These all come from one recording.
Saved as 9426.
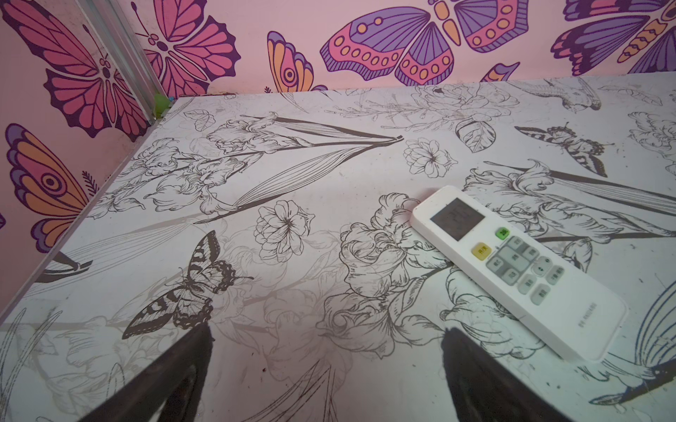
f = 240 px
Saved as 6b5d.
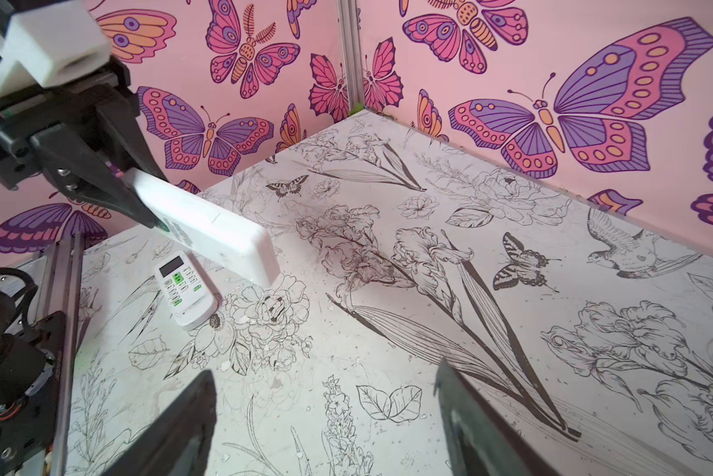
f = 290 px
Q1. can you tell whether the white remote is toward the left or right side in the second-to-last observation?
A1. Right.

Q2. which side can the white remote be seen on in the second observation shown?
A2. Left.

